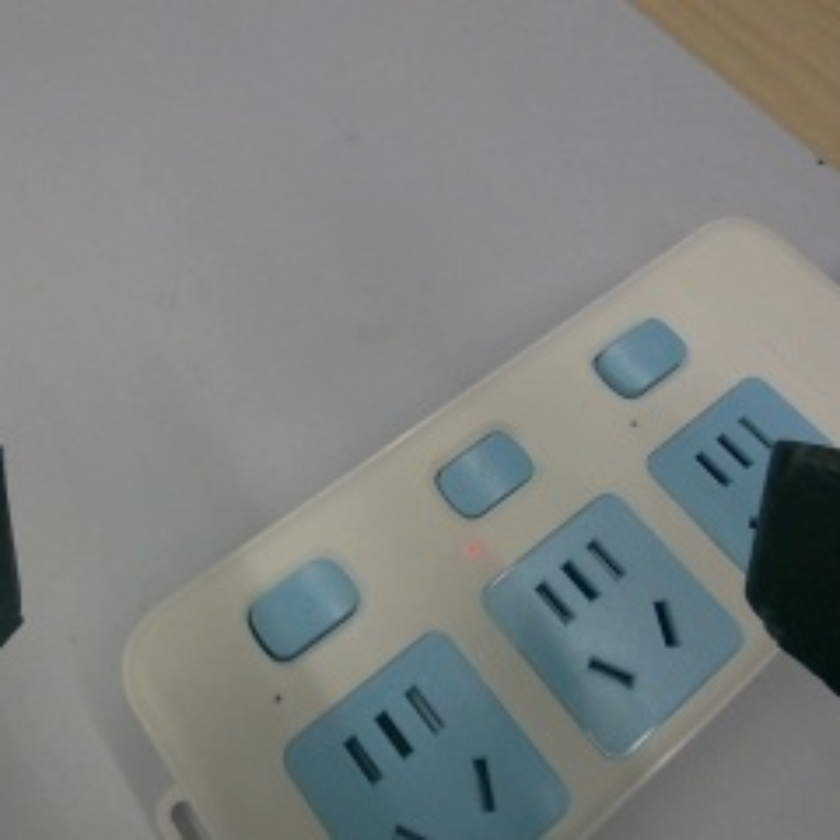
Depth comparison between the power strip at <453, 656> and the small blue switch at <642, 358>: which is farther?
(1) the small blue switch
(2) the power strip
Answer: 1
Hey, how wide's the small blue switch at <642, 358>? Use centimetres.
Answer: 1.1 cm.
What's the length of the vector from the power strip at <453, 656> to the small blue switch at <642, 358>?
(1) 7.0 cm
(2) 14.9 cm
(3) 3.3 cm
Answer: 1
